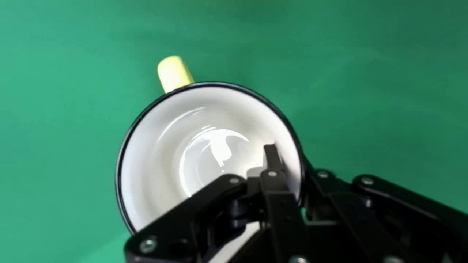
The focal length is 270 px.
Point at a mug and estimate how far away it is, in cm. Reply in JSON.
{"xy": [200, 132], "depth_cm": 17.6}
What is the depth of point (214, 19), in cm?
23.6
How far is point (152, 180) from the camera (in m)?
0.170
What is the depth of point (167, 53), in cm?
24.4
